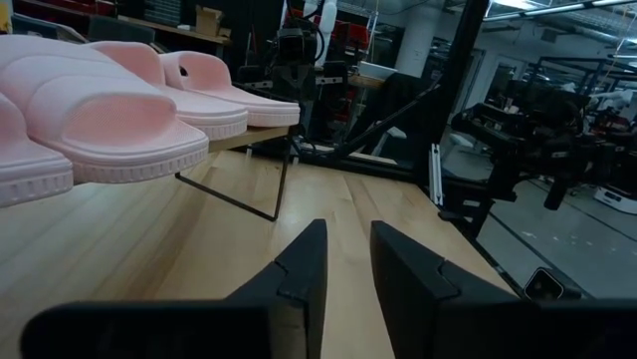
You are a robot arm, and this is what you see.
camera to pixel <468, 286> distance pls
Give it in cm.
Approximately 6.2 cm.
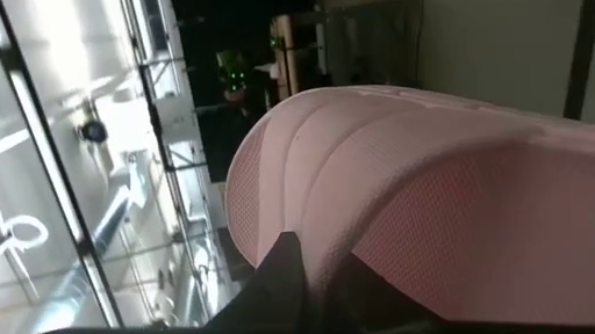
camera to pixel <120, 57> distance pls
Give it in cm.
Approximately 420.8 cm.
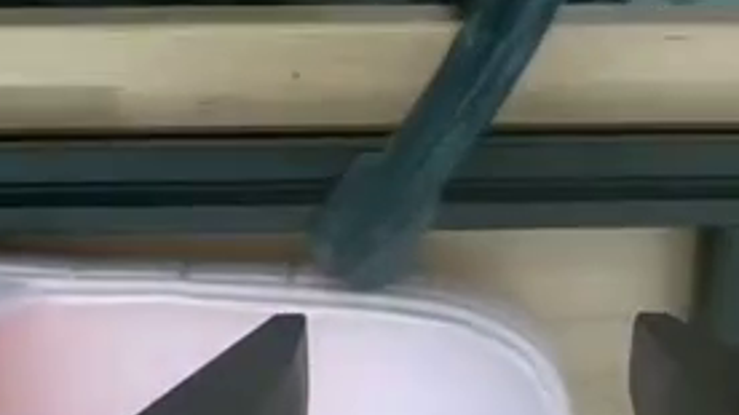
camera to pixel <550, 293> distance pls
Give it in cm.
Approximately 22.2 cm.
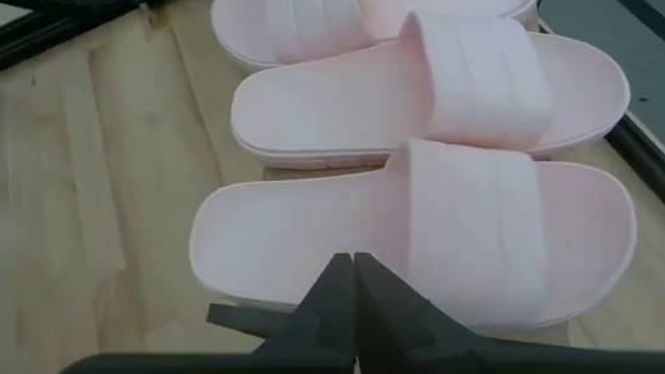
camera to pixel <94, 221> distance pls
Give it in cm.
Approximately 46.9 cm.
